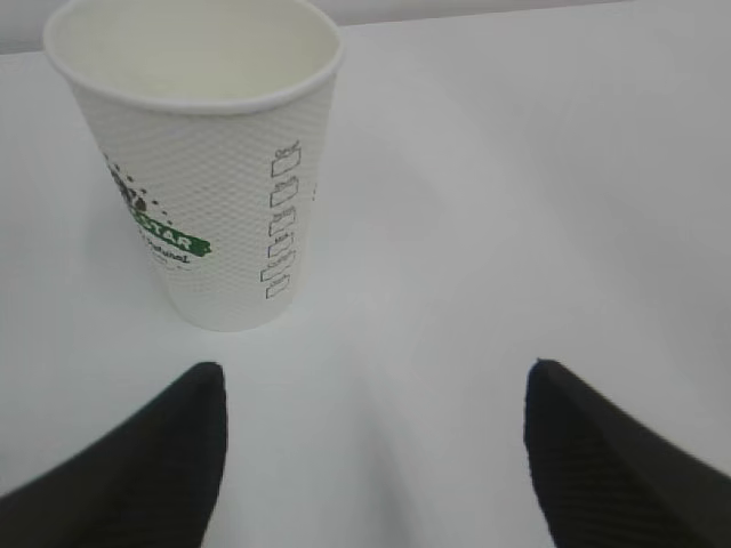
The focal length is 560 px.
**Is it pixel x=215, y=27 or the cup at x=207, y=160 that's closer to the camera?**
cup at x=207, y=160

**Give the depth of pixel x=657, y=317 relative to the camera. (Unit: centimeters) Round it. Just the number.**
26

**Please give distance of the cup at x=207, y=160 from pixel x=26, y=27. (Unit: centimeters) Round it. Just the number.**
34

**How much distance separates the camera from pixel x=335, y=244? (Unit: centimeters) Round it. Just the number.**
28

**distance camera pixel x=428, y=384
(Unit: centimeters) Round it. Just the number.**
23

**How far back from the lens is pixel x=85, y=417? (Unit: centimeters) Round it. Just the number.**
21

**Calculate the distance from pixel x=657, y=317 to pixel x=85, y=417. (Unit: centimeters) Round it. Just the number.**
25

